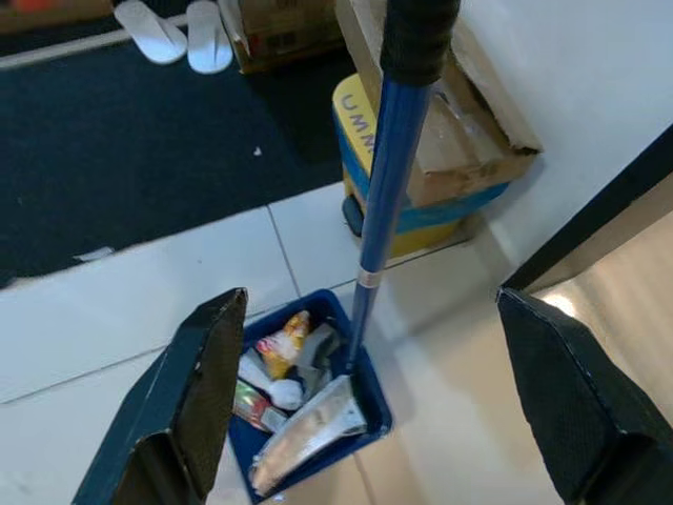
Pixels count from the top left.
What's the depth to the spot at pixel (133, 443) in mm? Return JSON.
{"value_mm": 63}

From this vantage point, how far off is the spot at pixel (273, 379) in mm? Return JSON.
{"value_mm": 734}

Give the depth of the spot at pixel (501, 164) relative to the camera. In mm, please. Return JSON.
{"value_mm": 534}

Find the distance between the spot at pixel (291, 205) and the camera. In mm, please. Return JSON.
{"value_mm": 877}

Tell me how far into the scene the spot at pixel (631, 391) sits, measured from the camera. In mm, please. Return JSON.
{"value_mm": 71}

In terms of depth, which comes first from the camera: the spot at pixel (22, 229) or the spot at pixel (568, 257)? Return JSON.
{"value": "spot at pixel (568, 257)"}

